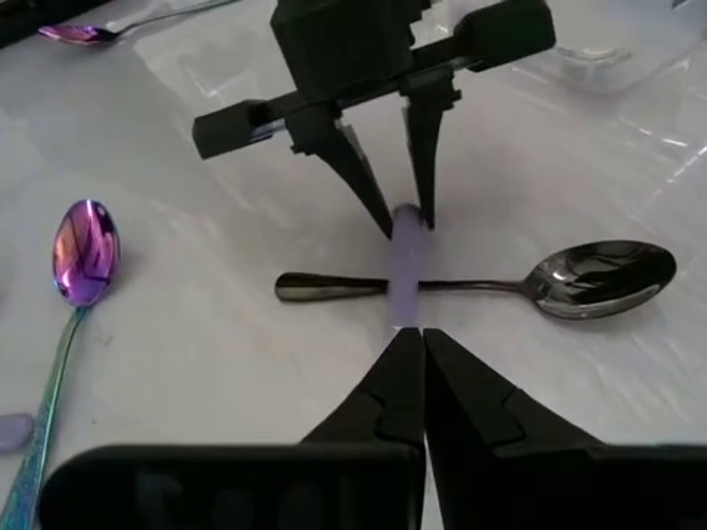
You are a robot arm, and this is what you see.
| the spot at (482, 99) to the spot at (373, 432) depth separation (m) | 0.290 |
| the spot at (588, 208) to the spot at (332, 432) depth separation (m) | 0.212 |
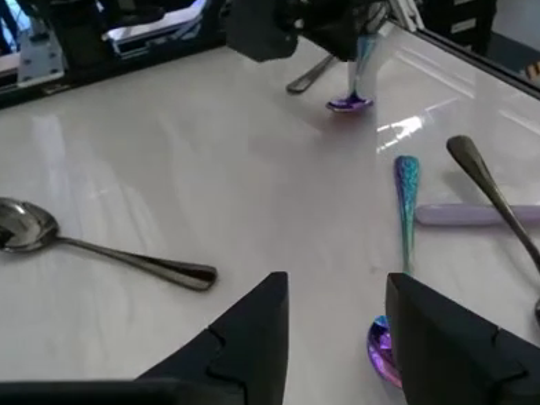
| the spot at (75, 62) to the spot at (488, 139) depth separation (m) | 0.160 |
